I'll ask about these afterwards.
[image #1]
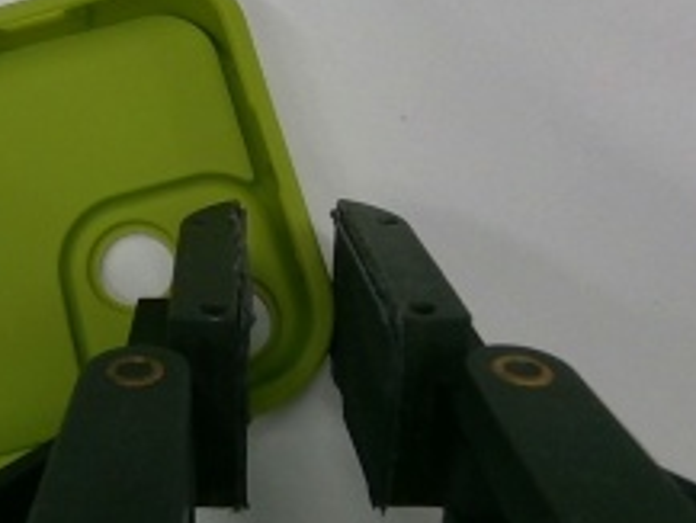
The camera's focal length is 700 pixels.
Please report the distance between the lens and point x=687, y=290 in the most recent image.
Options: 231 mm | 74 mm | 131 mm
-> 131 mm
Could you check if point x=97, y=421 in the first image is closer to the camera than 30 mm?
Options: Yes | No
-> No
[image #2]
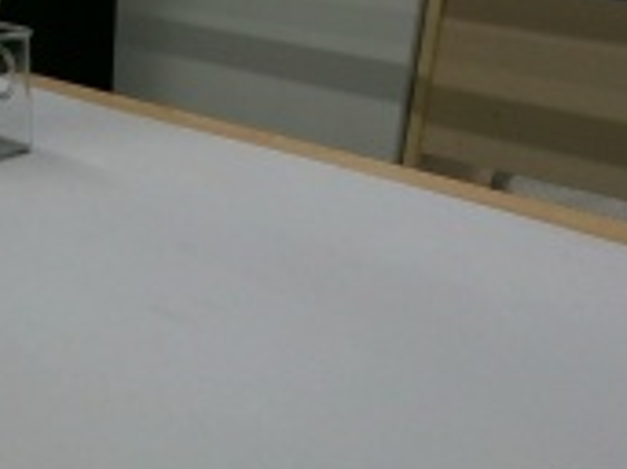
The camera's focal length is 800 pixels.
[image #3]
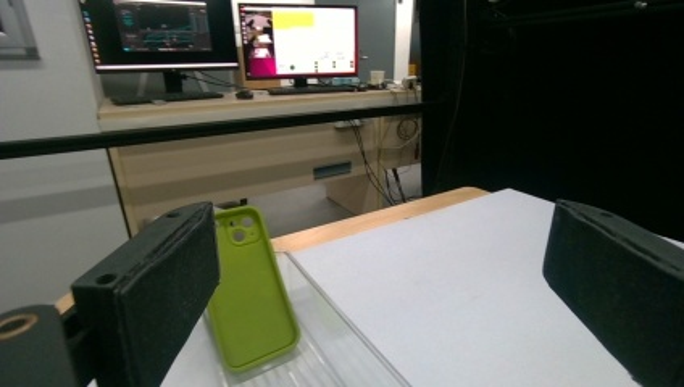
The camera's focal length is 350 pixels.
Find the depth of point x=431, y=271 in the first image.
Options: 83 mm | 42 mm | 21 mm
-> 83 mm
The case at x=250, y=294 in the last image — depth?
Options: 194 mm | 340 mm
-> 340 mm
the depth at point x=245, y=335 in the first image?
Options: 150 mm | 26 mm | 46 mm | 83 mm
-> 83 mm
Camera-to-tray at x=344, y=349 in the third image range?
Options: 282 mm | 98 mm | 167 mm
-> 282 mm
